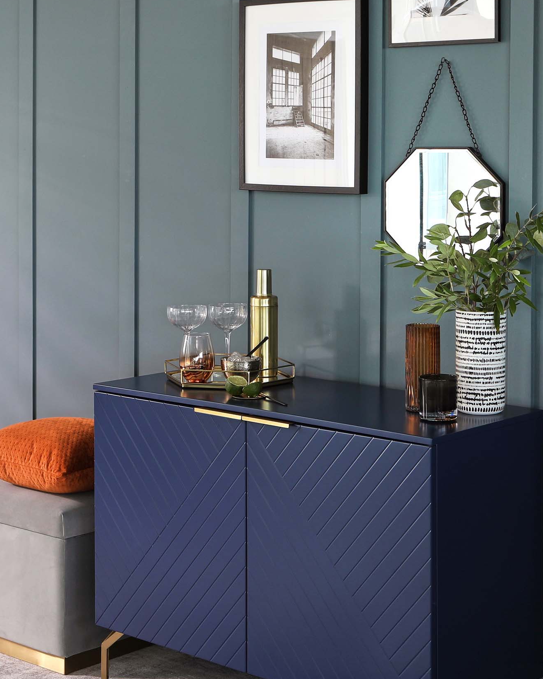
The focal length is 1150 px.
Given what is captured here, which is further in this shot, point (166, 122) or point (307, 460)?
point (166, 122)

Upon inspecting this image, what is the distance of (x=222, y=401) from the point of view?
303cm

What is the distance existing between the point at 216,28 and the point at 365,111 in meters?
0.65

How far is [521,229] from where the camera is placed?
9.51ft

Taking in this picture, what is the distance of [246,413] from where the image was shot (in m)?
2.94

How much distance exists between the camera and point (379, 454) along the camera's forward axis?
2701 millimetres

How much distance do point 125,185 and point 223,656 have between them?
1.61 m

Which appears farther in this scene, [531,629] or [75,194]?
[75,194]

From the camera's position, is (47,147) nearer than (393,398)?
No

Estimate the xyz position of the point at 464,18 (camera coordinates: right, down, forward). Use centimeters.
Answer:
(50, -84, 301)

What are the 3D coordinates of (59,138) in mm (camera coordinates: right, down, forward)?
(-746, -707, 4052)

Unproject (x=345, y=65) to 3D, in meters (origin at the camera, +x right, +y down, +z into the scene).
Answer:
(0.21, -0.77, 3.24)

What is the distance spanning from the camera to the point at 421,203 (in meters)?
3.13

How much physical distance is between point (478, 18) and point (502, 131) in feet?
0.98

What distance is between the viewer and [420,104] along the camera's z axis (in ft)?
10.3

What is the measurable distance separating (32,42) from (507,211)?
77.7 inches

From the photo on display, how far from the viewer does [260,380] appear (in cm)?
308

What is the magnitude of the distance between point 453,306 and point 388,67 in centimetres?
75

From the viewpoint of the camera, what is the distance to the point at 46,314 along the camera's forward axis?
4.15 metres

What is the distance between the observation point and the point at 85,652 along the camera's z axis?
346 centimetres

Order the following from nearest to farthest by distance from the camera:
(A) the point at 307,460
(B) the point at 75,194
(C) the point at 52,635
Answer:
(A) the point at 307,460 → (C) the point at 52,635 → (B) the point at 75,194

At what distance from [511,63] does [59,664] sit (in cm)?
214

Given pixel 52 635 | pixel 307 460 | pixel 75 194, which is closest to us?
pixel 307 460
